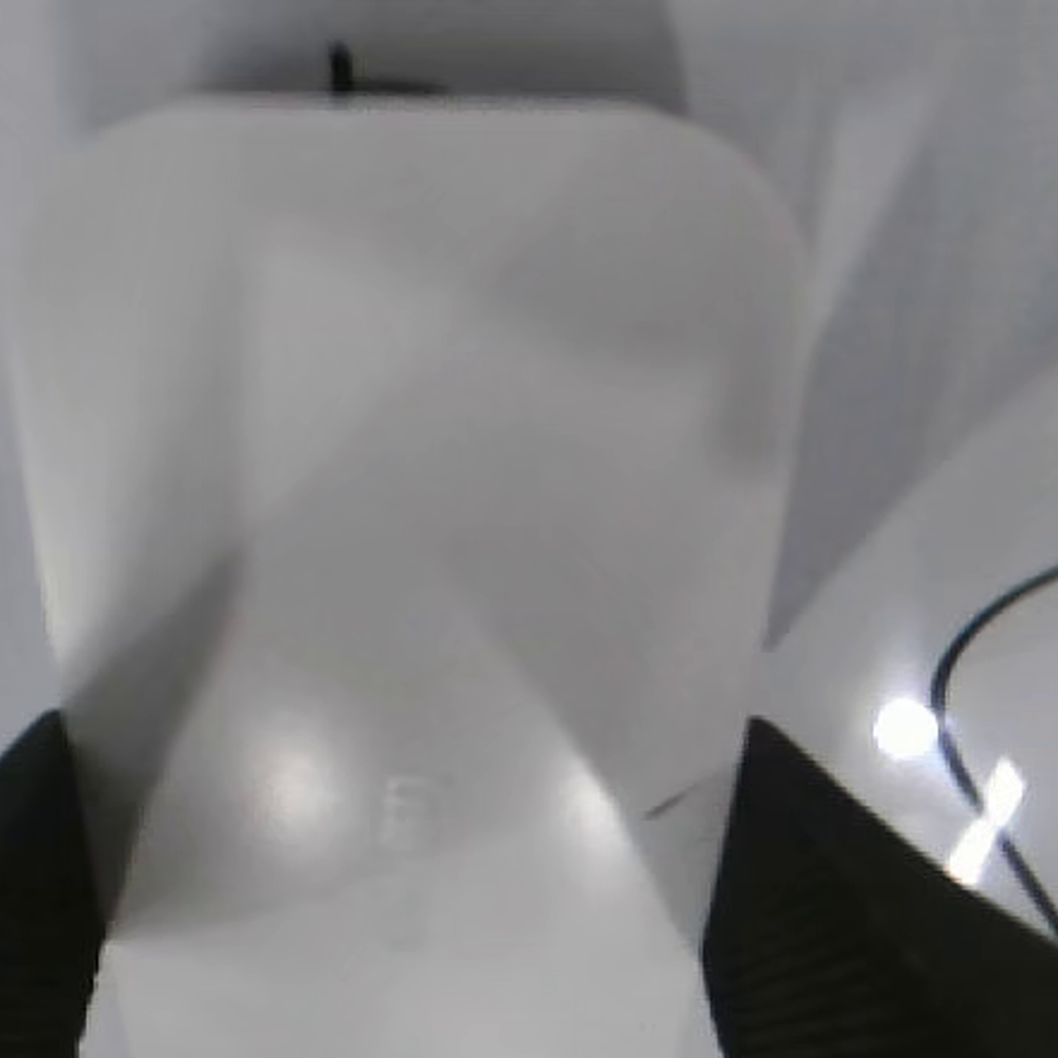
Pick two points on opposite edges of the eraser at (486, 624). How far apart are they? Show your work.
Actual size: about 6.1 cm
Endpoints: (49, 624), (761, 624)
Size in the image = 761 - 49 = 712 px
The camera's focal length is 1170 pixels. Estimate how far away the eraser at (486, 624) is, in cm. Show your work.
Distance from the camera = focal length * actual size / size in the image = 1170 * 6.1 / 712 = 10.0 cm
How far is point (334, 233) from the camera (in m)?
0.09
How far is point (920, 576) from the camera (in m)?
0.12
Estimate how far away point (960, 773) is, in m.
0.14
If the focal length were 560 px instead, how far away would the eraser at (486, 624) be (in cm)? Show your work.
Distance from the camera = focal length * actual size / size in the image = 560 * 6.1 / 712 = 4.8 cm
